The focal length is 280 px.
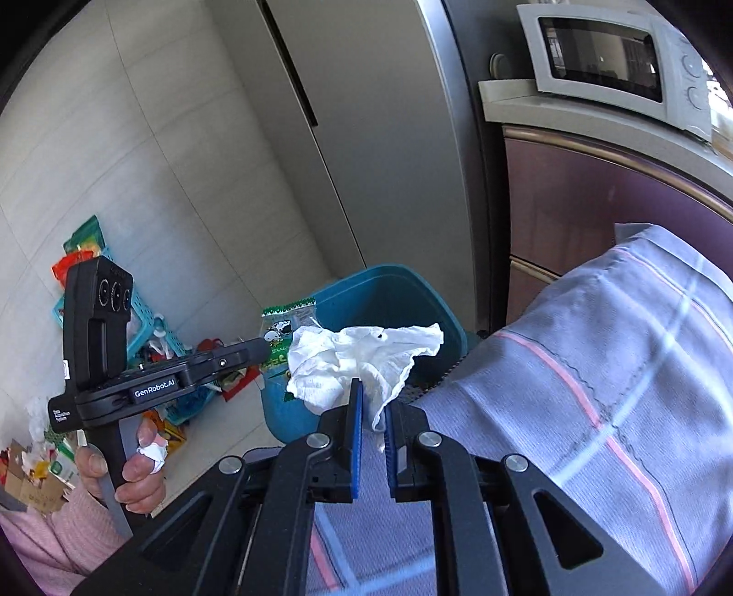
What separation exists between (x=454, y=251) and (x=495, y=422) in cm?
58.2

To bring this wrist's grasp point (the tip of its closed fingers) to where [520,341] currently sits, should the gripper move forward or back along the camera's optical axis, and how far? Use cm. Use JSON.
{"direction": "forward", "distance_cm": 3.3}

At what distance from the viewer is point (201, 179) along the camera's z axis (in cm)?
93.1

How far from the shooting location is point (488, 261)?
0.65 m

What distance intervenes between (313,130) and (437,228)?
1.648ft

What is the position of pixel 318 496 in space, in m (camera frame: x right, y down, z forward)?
(-0.014, 0.050, 0.066)

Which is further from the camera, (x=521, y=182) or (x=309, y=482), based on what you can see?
(x=521, y=182)

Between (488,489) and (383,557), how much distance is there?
3.49 inches

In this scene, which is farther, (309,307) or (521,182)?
(521,182)

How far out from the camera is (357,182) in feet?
2.51

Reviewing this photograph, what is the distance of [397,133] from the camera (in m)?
0.51

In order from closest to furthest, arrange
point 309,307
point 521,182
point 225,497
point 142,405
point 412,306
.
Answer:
point 225,497
point 142,405
point 309,307
point 412,306
point 521,182

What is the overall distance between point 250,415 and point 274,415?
1.00 metres

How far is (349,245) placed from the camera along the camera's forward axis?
43.60 inches

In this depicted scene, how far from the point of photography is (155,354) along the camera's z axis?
906 mm

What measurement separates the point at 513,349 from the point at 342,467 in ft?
0.44

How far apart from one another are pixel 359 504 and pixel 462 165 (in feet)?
1.79

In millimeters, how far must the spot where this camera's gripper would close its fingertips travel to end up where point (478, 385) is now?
66

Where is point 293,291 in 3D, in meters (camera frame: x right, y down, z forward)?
(-0.401, -0.139, 1.466)

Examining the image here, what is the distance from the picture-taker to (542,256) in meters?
0.54

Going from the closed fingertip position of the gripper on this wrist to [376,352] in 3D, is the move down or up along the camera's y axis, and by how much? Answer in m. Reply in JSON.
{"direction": "up", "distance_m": 0.021}

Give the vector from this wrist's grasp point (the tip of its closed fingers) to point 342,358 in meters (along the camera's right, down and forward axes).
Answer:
(-0.013, -0.017, 0.004)

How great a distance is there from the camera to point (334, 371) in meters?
0.13

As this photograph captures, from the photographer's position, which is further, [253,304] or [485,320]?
[253,304]

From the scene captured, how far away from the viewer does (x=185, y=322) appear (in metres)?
1.16

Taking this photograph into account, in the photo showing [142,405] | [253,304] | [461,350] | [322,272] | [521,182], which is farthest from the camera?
[322,272]

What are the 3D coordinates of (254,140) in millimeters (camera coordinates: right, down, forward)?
(-495, -772, 974)
